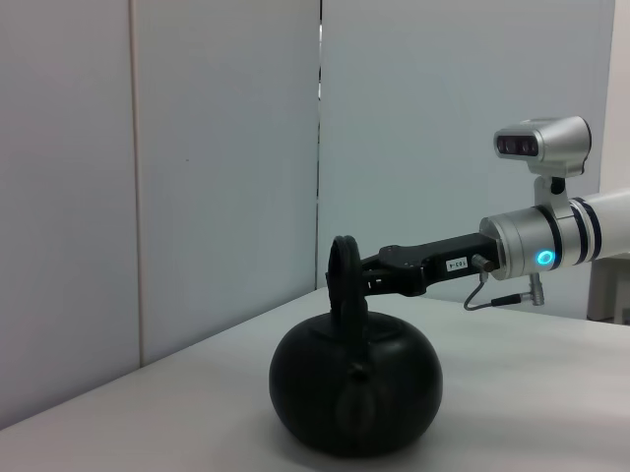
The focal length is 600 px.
For a loop over y counting down from height-1 in top-left-origin pixel coordinates, which is reached first, the teapot or the handle?
A) the teapot B) the handle
A)
Sorting the handle and the teapot by pixel row counted from the top, largest first, which ends up first in the list: the teapot or the handle?
A) the handle B) the teapot
B)
